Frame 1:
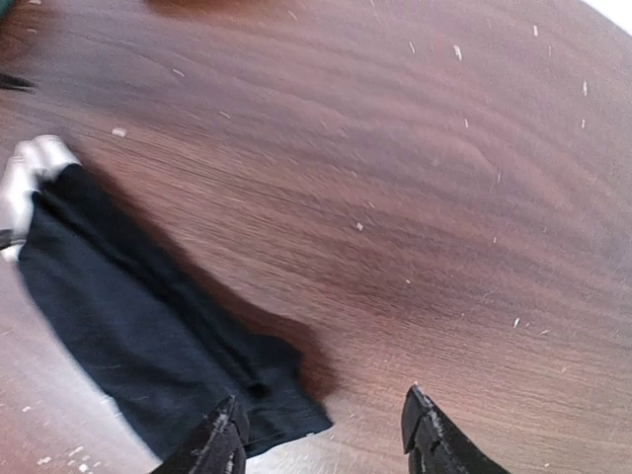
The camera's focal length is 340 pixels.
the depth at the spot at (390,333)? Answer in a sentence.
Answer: It's roughly 17 centimetres from the lens.
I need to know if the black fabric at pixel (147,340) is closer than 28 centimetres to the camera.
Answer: Yes.
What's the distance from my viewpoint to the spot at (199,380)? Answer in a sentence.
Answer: The spot at (199,380) sits about 15 centimetres away.
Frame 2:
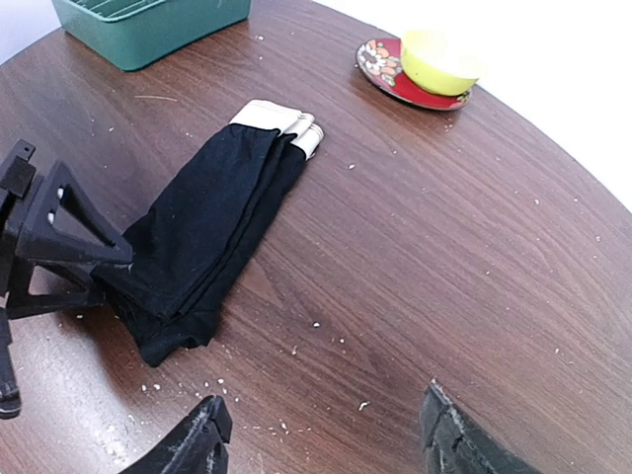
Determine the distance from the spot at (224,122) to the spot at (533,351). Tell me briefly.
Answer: About 36 centimetres, straight-line.
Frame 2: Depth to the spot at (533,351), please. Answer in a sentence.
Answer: I'd say 25 centimetres.
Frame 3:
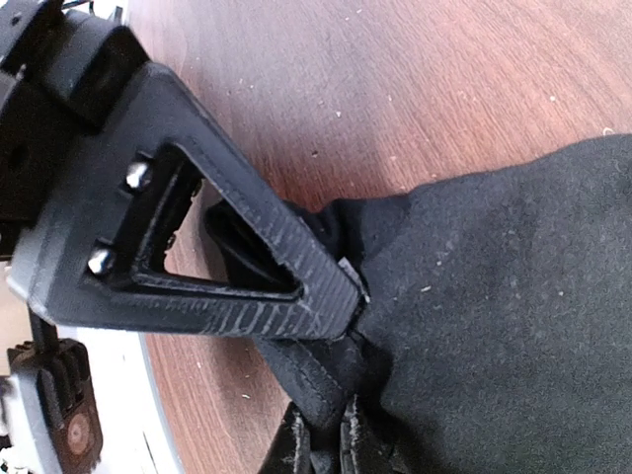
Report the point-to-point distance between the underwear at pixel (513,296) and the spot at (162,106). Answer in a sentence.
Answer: They're about 9 centimetres apart.
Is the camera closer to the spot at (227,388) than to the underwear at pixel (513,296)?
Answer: No.
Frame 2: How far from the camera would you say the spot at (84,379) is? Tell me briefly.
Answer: Maybe 18 centimetres.
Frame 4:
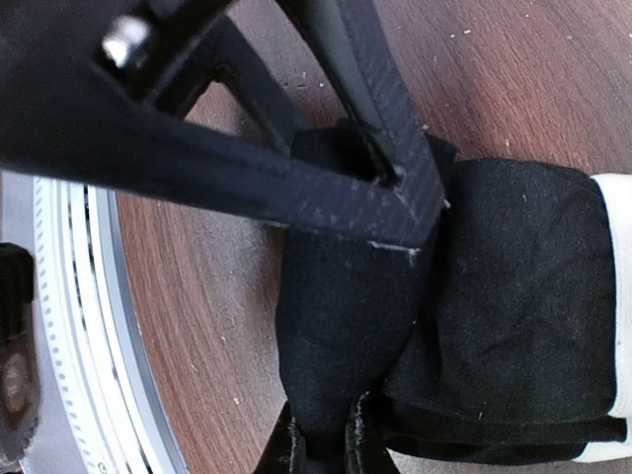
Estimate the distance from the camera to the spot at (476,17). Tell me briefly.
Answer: 9 centimetres, roughly.
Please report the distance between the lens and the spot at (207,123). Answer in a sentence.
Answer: It's roughly 14 centimetres from the lens.
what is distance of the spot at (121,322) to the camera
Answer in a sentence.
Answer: The spot at (121,322) sits about 16 centimetres away.
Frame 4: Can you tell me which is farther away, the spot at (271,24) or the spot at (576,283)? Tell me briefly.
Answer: the spot at (271,24)
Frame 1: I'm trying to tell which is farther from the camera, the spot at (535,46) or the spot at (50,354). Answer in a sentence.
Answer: I think the spot at (535,46).
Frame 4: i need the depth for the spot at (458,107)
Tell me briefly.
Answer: 10 centimetres, roughly.
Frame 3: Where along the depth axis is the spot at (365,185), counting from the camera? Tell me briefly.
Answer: Maybe 10 centimetres.
